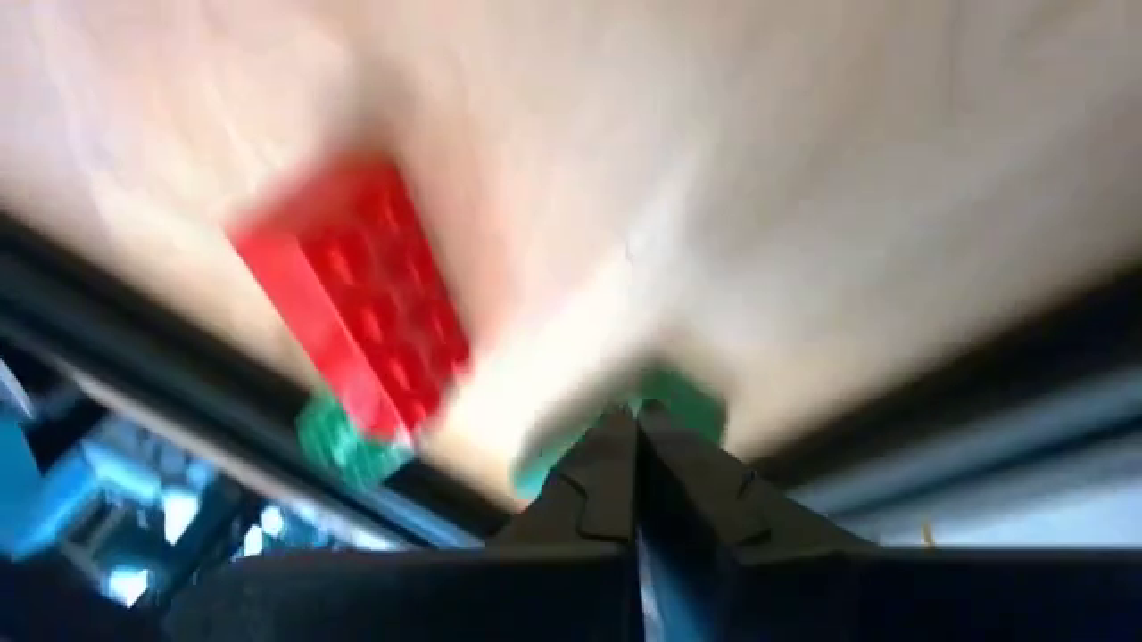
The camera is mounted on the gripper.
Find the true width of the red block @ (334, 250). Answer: 33 millimetres
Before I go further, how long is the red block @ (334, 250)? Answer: 60 millimetres
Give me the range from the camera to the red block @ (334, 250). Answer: 109 millimetres
